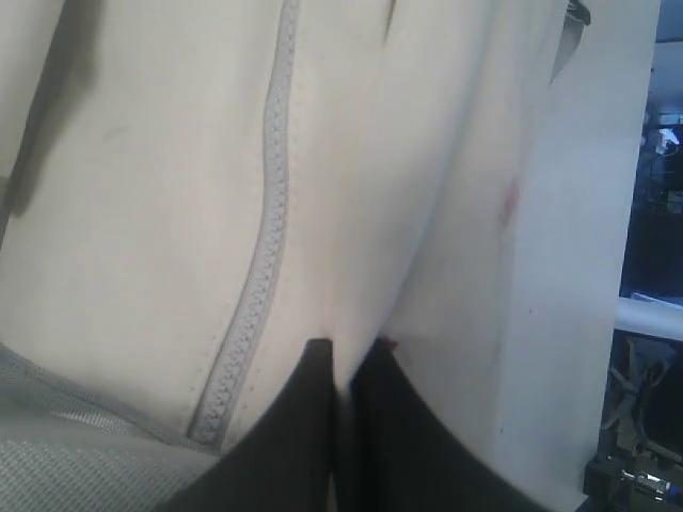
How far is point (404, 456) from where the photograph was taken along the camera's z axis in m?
0.073

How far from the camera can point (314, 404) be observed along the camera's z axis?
0.284ft

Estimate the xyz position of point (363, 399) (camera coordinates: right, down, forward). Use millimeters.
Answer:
(4, 29, 93)

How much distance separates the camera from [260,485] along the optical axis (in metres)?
0.064

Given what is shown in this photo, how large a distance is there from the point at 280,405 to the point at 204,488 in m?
0.023

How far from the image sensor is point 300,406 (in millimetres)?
85

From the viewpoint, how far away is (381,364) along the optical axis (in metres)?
0.101

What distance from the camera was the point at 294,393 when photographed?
0.294 feet

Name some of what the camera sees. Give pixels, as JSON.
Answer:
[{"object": "grey zipper", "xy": [261, 268]}]

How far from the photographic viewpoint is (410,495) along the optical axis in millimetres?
63

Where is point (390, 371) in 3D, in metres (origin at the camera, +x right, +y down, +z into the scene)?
(0.009, 0.026, 0.098)

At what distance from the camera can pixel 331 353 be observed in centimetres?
10.5
